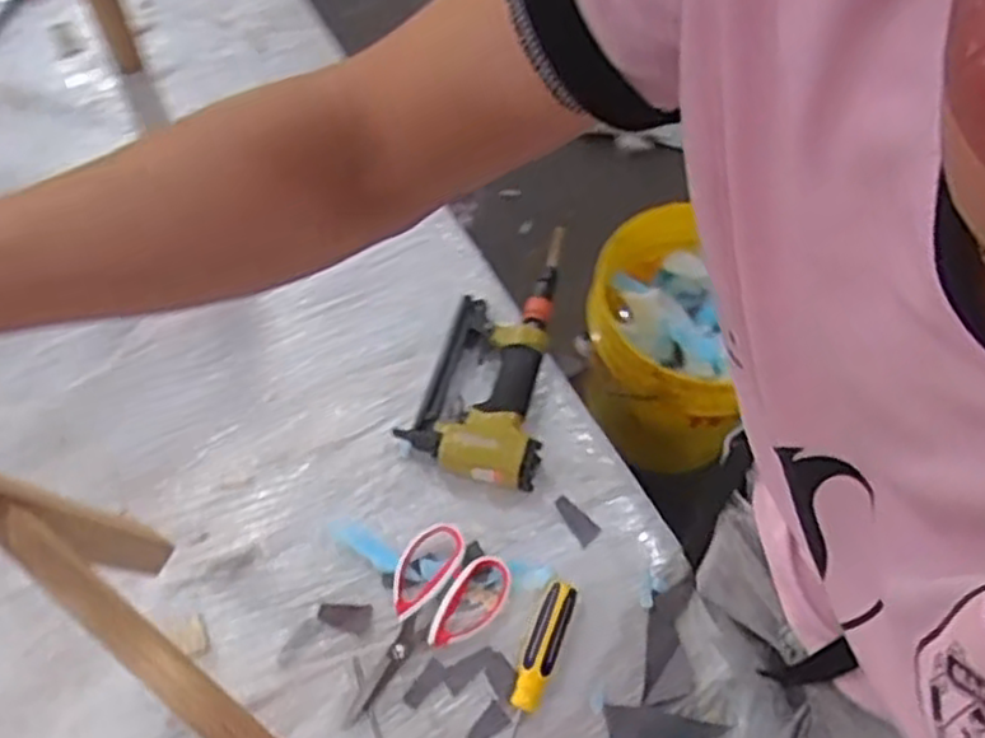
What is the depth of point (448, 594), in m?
0.790
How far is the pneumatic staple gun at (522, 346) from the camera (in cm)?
91.9
